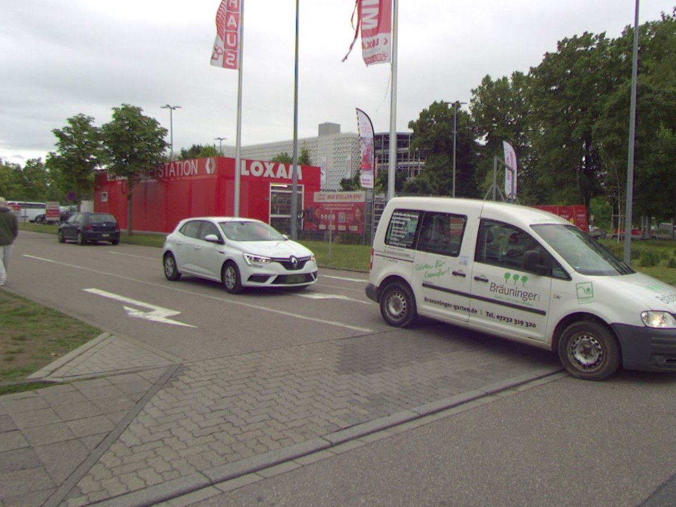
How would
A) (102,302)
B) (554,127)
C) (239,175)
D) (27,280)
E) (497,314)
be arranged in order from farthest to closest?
1. (554,127)
2. (239,175)
3. (27,280)
4. (102,302)
5. (497,314)

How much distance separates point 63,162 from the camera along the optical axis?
33.8 m

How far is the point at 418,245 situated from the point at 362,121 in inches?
667

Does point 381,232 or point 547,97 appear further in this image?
point 547,97

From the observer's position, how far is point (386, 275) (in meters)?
8.30

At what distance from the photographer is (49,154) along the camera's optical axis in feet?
111

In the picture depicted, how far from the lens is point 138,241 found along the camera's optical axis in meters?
27.9

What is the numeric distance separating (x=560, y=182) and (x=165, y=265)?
62193 millimetres

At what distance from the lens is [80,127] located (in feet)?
113

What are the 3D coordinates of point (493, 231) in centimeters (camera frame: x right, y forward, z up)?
(200, 756, 27)

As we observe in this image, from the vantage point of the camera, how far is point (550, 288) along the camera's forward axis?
21.6 ft

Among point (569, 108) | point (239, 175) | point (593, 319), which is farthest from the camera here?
point (569, 108)

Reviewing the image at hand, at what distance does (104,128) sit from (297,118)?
1026 centimetres

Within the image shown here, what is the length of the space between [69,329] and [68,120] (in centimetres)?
3100

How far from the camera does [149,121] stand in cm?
3000

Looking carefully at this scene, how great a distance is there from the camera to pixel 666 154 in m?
36.1

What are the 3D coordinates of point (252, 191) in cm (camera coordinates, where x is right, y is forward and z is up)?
(-393, 2703, 276)

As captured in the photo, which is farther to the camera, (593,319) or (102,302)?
(102,302)

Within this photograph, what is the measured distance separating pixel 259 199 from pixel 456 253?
20.7 metres

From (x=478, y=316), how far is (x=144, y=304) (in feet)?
19.0

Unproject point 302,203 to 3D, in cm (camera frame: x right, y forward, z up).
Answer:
(-177, 2894, 237)

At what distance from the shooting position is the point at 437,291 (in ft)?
25.2

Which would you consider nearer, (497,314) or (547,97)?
(497,314)
